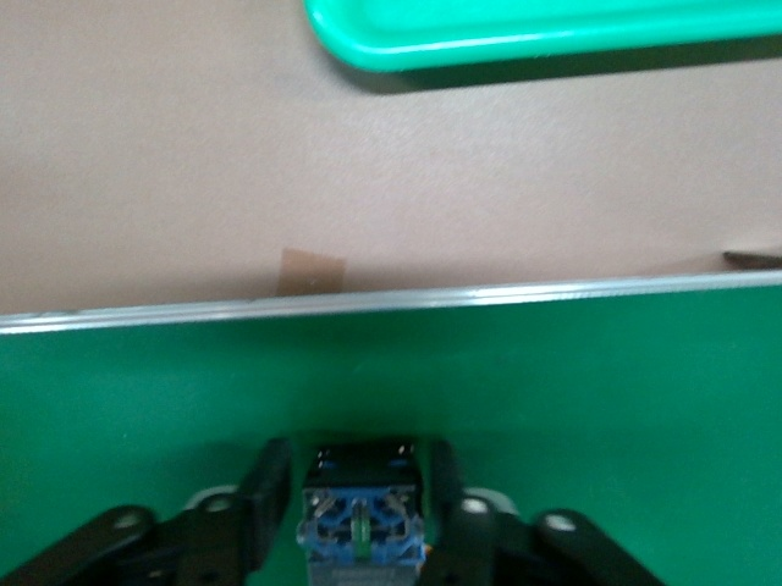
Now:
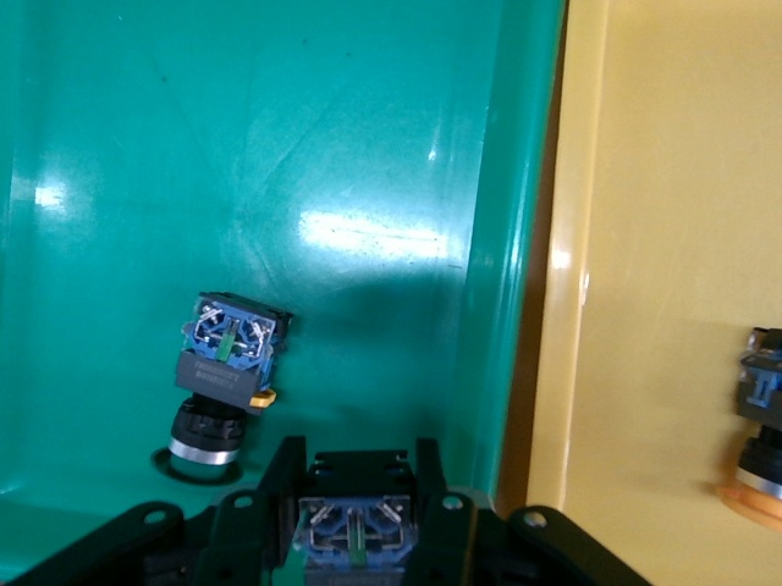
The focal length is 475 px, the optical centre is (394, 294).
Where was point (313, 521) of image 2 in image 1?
moved
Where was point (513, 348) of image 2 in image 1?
out of view
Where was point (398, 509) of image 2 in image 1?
moved
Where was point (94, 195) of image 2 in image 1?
out of view
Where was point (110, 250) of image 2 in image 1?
out of view
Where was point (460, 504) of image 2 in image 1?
on the gripper
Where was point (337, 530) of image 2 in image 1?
moved
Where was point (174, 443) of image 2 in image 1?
out of view
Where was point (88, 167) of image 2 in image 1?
out of view
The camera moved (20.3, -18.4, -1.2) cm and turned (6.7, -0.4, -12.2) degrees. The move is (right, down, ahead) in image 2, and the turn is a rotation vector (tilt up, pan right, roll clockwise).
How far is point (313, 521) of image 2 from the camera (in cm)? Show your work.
Same point in image 1: it moved, so can't triangulate
Estimated depth ≈ 12.9 cm
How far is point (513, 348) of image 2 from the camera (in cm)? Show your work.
Same point in image 1: out of view, so can't triangulate
Estimated depth ≈ 18.9 cm
